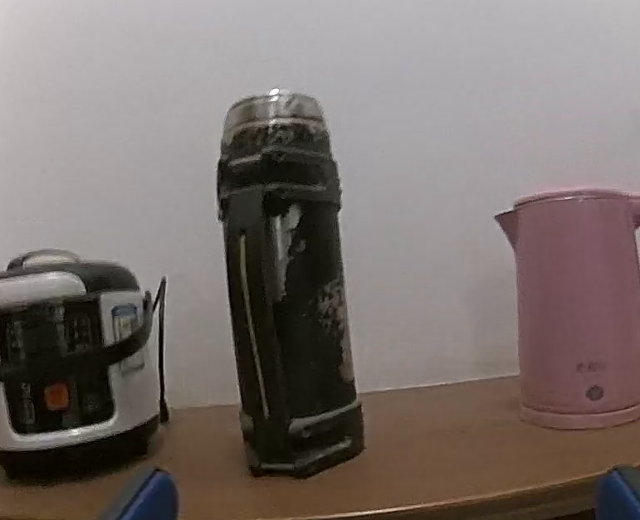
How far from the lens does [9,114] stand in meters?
0.77

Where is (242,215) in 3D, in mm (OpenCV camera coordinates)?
(-62, -36, 403)

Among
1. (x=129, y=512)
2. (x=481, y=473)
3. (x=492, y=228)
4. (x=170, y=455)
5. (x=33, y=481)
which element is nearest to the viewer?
(x=129, y=512)

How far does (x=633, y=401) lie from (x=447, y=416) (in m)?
0.21

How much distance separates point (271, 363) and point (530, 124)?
0.57m

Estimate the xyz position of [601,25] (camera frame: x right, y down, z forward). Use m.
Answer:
(0.468, -0.430, 0.721)

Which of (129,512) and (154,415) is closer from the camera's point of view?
(129,512)

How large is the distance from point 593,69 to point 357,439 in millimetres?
701

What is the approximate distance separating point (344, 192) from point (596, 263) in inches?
15.22

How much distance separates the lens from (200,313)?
0.73 m

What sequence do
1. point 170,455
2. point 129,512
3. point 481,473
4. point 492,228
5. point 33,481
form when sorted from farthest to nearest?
point 492,228, point 170,455, point 33,481, point 481,473, point 129,512

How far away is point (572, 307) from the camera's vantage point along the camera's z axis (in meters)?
0.43

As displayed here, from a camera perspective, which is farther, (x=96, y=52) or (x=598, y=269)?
(x=96, y=52)

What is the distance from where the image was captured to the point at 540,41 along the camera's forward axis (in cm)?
72.5

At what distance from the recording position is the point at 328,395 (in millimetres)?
419

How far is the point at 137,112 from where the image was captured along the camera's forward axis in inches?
29.59

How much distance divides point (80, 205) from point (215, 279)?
0.26 m

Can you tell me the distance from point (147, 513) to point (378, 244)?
647 mm

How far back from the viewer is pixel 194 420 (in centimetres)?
62.5

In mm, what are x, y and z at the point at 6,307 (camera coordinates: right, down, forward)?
(-290, 33, 401)

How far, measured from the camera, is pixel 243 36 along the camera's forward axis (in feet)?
2.46

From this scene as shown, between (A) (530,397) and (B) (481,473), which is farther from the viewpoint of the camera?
(A) (530,397)

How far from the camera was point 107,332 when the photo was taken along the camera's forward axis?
1.468ft
